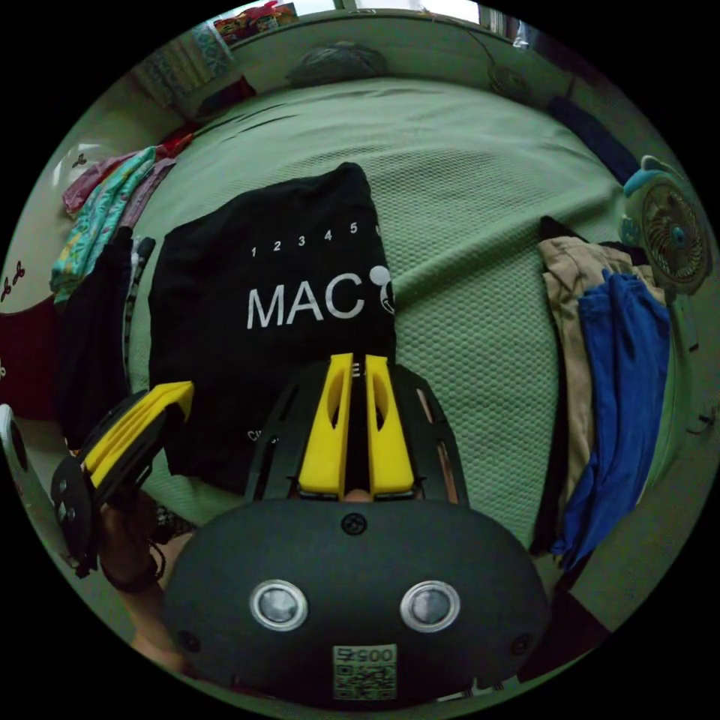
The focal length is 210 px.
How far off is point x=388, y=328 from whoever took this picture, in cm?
17.0 cm.
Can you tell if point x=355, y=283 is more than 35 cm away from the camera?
No.
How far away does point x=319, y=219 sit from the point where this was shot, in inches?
6.9 in.
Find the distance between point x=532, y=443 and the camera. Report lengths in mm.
154 mm.
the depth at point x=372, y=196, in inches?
8.0 in.
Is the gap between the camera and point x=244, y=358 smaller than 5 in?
No.
